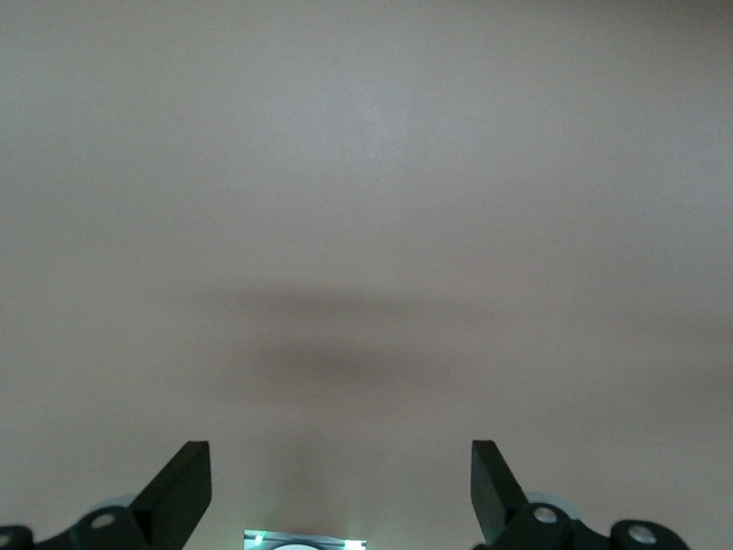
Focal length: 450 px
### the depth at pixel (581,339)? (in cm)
64.5 cm.

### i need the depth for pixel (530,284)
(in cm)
62.9 cm.

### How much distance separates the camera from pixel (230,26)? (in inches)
22.0 in.

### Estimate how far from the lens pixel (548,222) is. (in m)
0.611 m.

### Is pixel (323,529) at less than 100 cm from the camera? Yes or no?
Yes.

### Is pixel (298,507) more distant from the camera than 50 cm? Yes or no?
Yes.

